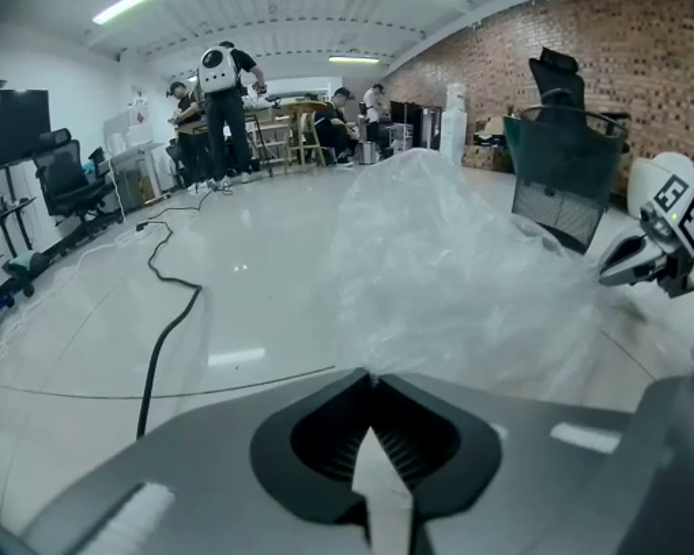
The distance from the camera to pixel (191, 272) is 36.8cm.
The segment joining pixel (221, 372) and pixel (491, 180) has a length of 183.3cm.
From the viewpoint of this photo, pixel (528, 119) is 25.1cm away.
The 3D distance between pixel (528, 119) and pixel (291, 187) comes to 116.6cm.
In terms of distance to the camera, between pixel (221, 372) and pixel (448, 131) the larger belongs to pixel (448, 131).
